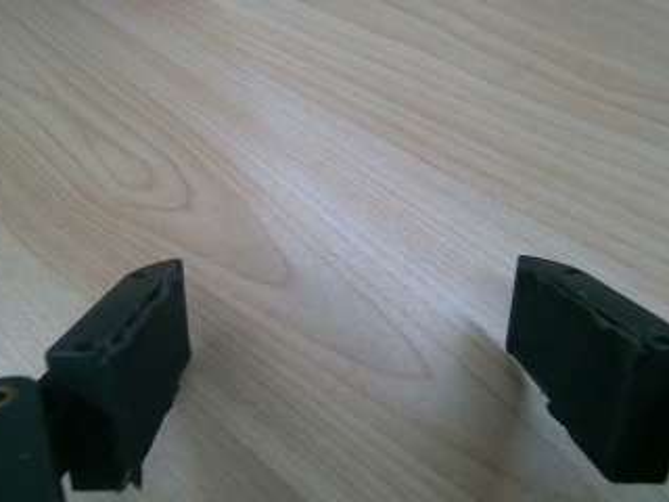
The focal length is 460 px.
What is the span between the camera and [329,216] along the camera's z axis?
12.5cm

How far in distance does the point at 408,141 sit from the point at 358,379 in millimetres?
75

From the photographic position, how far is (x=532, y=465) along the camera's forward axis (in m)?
0.097

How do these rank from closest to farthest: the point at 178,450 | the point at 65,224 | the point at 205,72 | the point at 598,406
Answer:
1. the point at 598,406
2. the point at 178,450
3. the point at 65,224
4. the point at 205,72

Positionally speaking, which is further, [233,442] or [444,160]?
[444,160]

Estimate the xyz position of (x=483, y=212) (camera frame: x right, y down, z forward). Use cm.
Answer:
(4.2, -1.1, 12.9)

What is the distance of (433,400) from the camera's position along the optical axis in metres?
0.102

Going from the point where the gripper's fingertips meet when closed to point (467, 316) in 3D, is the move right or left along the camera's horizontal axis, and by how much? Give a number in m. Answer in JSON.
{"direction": "right", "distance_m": 0.030}

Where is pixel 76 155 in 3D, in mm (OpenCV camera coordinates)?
(-76, -28, 129)

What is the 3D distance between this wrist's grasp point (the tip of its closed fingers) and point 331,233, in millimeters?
17

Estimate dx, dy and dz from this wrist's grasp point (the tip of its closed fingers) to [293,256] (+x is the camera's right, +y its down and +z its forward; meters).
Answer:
(-0.013, -0.007, 0.005)

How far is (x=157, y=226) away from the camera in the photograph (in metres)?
0.119

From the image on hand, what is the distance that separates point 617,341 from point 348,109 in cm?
10.5

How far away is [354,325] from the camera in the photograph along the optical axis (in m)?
0.110

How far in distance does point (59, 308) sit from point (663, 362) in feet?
0.390

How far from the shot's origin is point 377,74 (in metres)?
0.155

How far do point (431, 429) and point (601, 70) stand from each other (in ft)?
0.463

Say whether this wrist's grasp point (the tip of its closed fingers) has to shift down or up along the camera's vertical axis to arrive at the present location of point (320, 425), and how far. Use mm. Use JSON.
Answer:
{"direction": "down", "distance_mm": 29}

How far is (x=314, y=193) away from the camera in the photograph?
0.421ft

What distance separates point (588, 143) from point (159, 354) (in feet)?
0.456

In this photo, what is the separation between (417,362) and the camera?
0.348 feet

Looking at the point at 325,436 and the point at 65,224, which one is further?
the point at 65,224

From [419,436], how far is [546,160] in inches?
3.62

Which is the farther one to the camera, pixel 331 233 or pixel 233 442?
pixel 331 233

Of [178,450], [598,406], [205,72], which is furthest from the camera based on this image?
[205,72]

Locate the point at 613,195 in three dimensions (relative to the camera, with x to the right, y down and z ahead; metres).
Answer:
(0.081, -0.016, 0.135)

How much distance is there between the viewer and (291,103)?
0.479 feet
